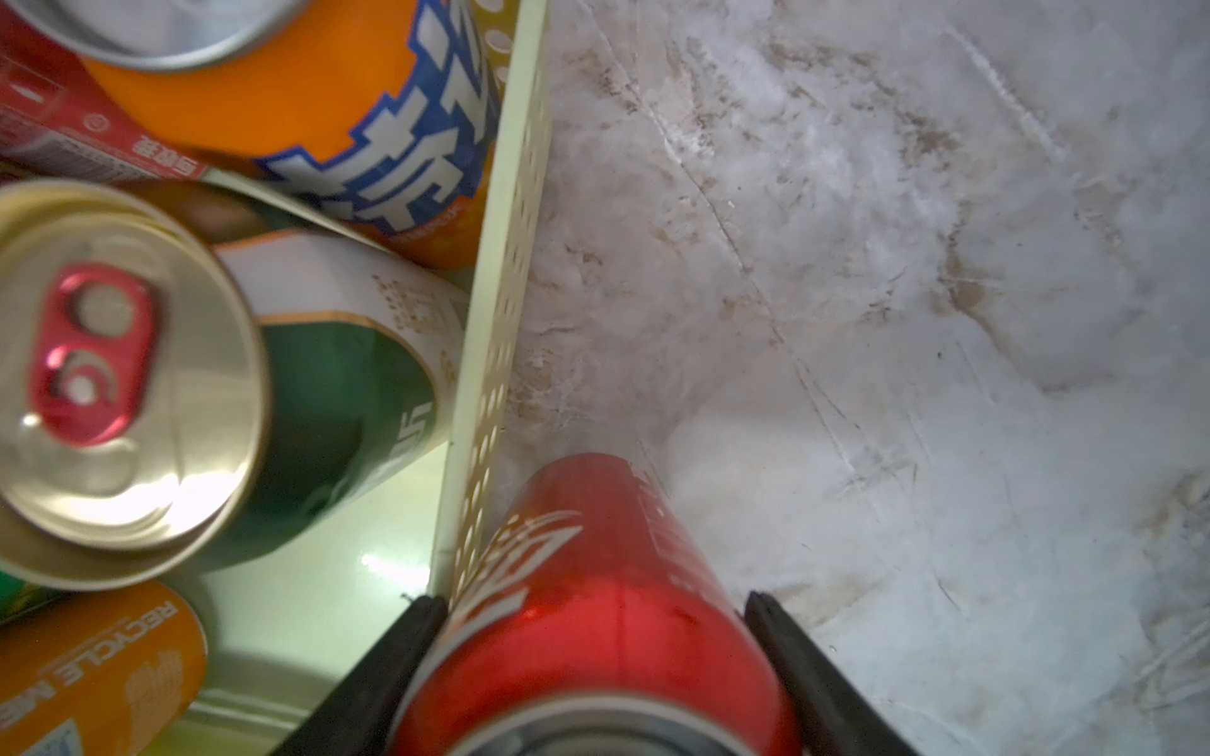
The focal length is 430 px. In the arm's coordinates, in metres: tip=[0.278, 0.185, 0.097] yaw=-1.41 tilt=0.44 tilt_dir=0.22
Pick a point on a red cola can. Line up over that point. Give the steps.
Red cola can: pixel (670, 688)
Spot straight below the gripper: (604, 499)
Gap right in the image ≈ 0.010 m
Gap up in the image ≈ 0.014 m (measured in the arm's xy plane; from this camera angle, the point appears below the landing spot)
Image right, in the arm's axes = (cos(yaw), sin(yaw)) = (cos(-1.41), sin(-1.41)) = (0.160, -0.987)
Image up, in the arm's axes = (-sin(yaw), cos(yaw)) = (0.987, 0.160)
Move = gap right × image right + gap up × image up = 0.010 × (0.160, -0.987) + 0.014 × (0.987, 0.160) = (0.015, -0.008) m
Target = tip + move = (0.278, 0.185) + (0.015, -0.008) = (0.293, 0.177) m
Distance to move = √(0.015² + (-0.008)²) = 0.017 m
Already lined up (within 0.02 m)? 0.017 < 0.02, so yes
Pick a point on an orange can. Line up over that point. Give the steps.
Orange can: pixel (103, 663)
Spot straight below the gripper: (604, 499)
Gap right in the image ≈ -0.167 m
Gap up in the image ≈ -0.042 m
Image right, in the arm's axes = (cos(yaw), sin(yaw)) = (cos(-1.41), sin(-1.41)) = (0.160, -0.987)
Image up, in the arm's axes = (-sin(yaw), cos(yaw)) = (0.987, 0.160)
Move = gap right × image right + gap up × image up = -0.167 × (0.160, -0.987) + (-0.042) × (0.987, 0.160) = (-0.068, 0.158) m
Target = tip + move = (0.278, 0.185) + (-0.068, 0.158) = (0.210, 0.343) m
Distance to move = √((-0.068)² + 0.158²) = 0.172 m
Already lined up (within 0.02 m)? 0.172 ≥ 0.02, so no
